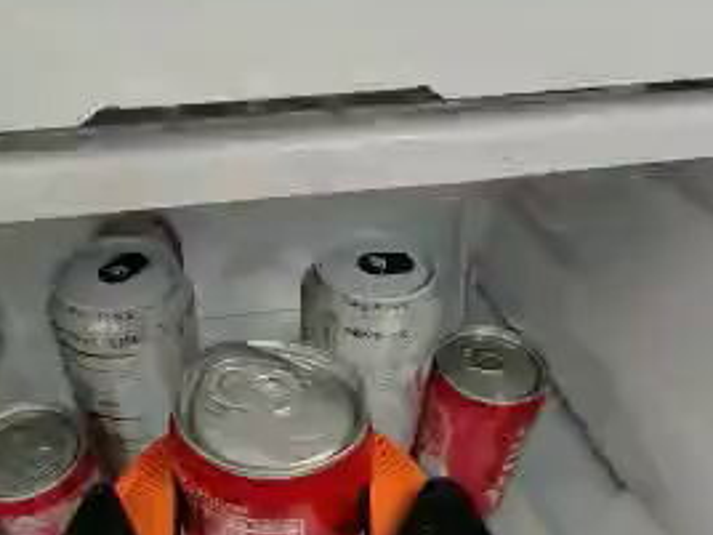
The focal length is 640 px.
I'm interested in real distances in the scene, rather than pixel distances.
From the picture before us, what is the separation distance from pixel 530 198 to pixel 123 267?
29.3cm

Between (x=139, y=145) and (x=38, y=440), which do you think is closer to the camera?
(x=139, y=145)

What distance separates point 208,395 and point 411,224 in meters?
0.377

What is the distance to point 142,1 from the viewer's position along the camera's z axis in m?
0.127

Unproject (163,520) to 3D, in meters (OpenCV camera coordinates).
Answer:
(-0.047, 0.062, 0.144)

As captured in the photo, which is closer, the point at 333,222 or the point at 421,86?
the point at 421,86

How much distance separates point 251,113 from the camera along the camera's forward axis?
0.162 meters

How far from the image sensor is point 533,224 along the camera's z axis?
0.457 m

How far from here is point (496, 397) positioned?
298 millimetres

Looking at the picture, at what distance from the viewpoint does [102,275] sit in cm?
26.4

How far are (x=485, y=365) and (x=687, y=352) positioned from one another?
0.103 meters

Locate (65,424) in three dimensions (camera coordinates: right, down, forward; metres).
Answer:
(-0.130, 0.070, 0.263)

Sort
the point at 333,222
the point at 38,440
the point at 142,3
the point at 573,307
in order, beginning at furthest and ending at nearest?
the point at 333,222, the point at 573,307, the point at 38,440, the point at 142,3

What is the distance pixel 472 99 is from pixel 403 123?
0.79 inches

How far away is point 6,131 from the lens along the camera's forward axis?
140 mm

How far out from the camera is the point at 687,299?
1.087ft

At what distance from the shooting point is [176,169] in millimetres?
156
